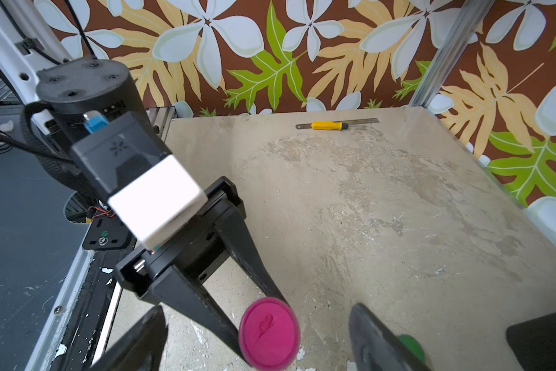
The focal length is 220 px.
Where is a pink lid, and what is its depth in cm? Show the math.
Pixel: (269, 334)
Edges: (239, 335), (299, 335)
Apparent size = 299 - 239 = 60 px
Actual size: about 3.2 cm
Distance = focal length * actual size / apparent size = 220 * 3.2 / 60 = 11.7 cm
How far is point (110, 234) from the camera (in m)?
0.368
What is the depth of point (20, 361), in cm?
27.4
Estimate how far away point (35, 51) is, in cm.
18.5
